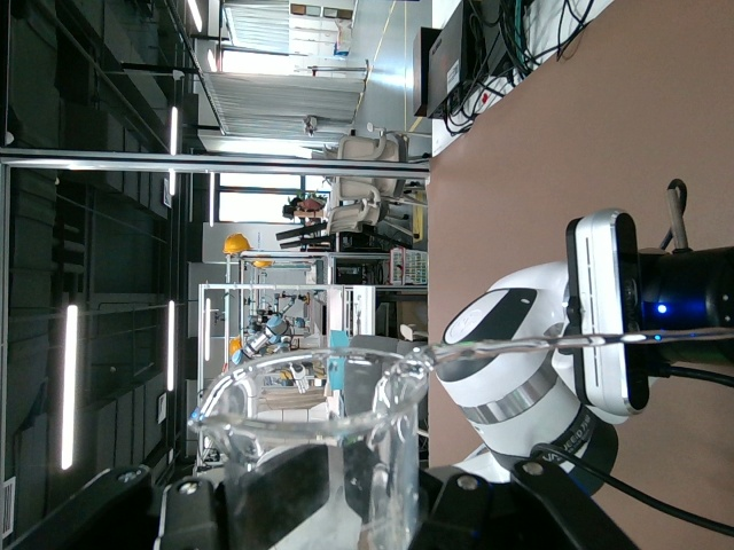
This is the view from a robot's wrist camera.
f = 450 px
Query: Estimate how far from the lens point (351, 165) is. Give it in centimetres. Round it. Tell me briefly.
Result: From the lens, point (351, 165) is about 125 cm away.
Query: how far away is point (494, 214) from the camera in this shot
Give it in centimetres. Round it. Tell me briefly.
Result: The distance between the lens and point (494, 214) is 89 cm.
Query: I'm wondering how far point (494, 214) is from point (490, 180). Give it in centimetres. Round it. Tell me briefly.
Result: The distance of point (490, 180) from point (494, 214) is about 8 cm.
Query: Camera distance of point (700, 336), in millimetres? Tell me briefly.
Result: The distance from the camera to point (700, 336) is 219 mm.
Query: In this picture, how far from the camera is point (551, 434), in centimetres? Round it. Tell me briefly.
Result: The camera sees point (551, 434) at a depth of 32 cm.
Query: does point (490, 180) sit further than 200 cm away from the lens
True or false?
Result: false
